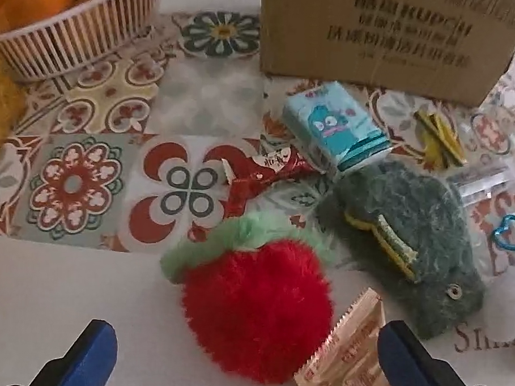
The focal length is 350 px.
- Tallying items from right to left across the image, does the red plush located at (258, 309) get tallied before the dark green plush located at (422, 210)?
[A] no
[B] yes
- A
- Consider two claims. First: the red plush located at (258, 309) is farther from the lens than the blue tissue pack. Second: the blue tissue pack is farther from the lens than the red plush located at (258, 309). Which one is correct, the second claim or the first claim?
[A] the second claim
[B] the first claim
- A
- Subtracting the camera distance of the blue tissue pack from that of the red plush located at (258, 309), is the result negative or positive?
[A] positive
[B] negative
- B
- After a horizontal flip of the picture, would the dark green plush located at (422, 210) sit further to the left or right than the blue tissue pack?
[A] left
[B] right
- A
